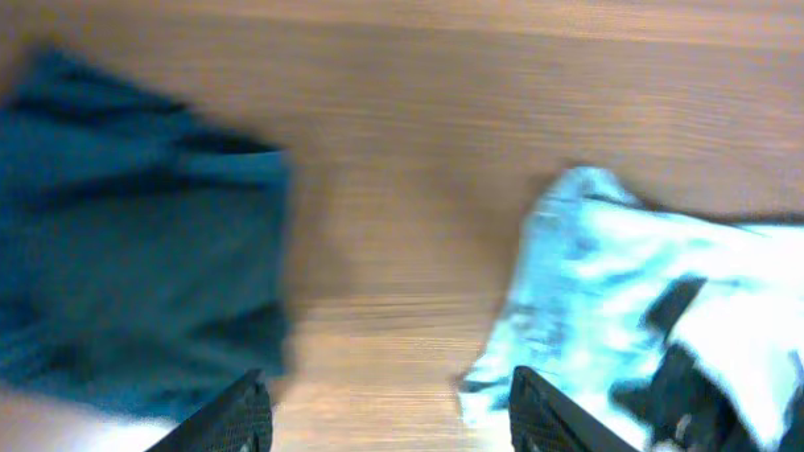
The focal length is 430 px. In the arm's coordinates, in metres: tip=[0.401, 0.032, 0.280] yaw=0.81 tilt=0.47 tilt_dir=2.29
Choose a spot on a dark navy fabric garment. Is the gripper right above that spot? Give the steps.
Dark navy fabric garment: at (130, 197)
Where the gripper would land: (376, 280)
Offset right in the picture ≈ -0.177 m
Offset up in the picture ≈ 0.064 m
Picture right, in the arm's axes = (cos(yaw), sin(yaw)) = (cos(0.81), sin(0.81)) = (0.689, 0.724)
Picture up, in the arm's axes = (-sin(yaw), cos(yaw)) = (-0.724, 0.689)
Move = offset right × picture right + offset up × picture up = -0.177 × (0.689, 0.724) + 0.064 × (-0.724, 0.689) = (-0.168, -0.084) m
New position = tip + move = (0.401, 0.032) + (-0.168, -0.084) = (0.233, -0.052) m
Length of the move = √((-0.168)² + (-0.084)²) = 0.188 m
Lined up (within 0.02 m)? 0.188 ≥ 0.02, so no
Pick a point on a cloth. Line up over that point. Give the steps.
Cloth: at (607, 251)
Where the gripper would land: (376, 280)
Offset right in the picture ≈ 0.214 m
Offset up in the picture ≈ 0.027 m
Picture right, in the arm's axes = (cos(yaw), sin(yaw)) = (cos(0.81), sin(0.81)) = (0.689, 0.724)
Picture up, in the arm's axes = (-sin(yaw), cos(yaw)) = (-0.724, 0.689)
Move = offset right × picture right + offset up × picture up = 0.214 × (0.689, 0.724) + 0.027 × (-0.724, 0.689) = (0.128, 0.174) m
New position = tip + move = (0.401, 0.032) + (0.128, 0.174) = (0.529, 0.206) m
Length of the move = √(0.128² + 0.174²) = 0.216 m
Lined up before the move (within 0.02 m)? 0.216 ≥ 0.02, so no
